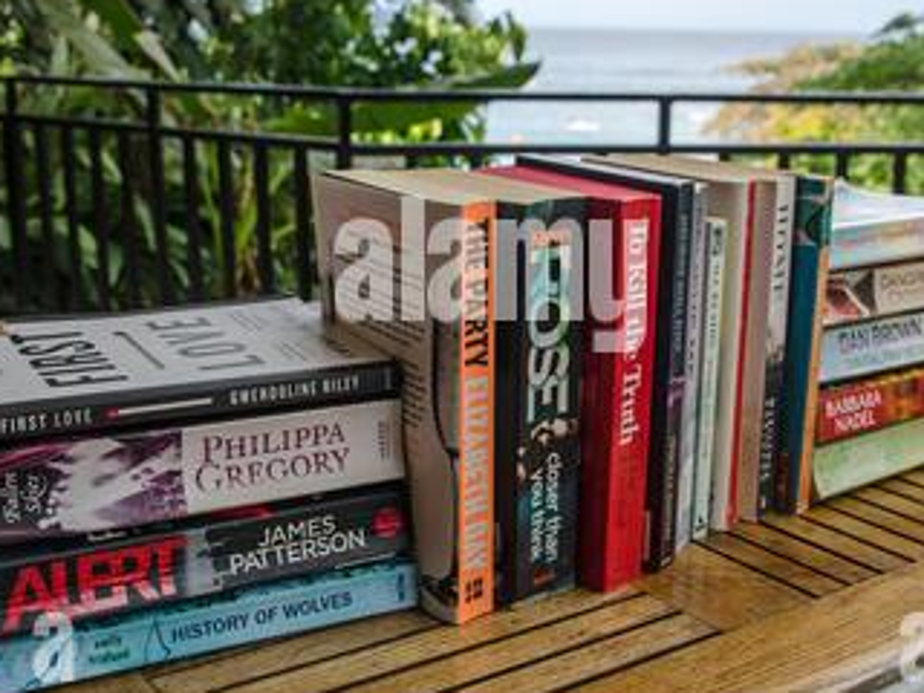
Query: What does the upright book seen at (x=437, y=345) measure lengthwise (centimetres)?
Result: Roughly 19.6 centimetres.
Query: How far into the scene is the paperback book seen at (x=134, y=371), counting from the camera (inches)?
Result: Roughly 31.0 inches.
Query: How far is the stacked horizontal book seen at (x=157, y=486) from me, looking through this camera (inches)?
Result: Roughly 29.5 inches.
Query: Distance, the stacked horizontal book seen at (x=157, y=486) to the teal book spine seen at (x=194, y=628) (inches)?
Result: Roughly 2.5 inches.
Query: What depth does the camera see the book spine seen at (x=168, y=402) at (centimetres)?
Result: Roughly 75.4 centimetres.
